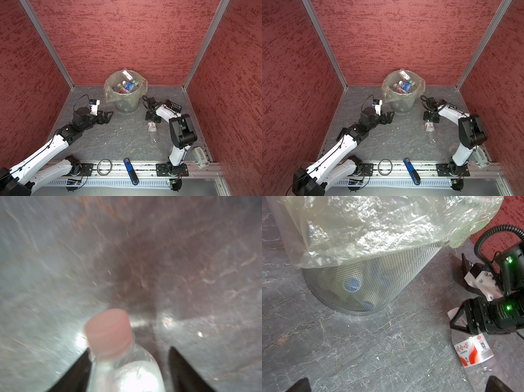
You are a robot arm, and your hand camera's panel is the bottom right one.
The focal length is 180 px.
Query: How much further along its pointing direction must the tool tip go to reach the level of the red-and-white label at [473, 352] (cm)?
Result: About 22.3 cm.
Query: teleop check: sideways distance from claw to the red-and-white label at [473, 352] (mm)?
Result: Right: 169 mm.
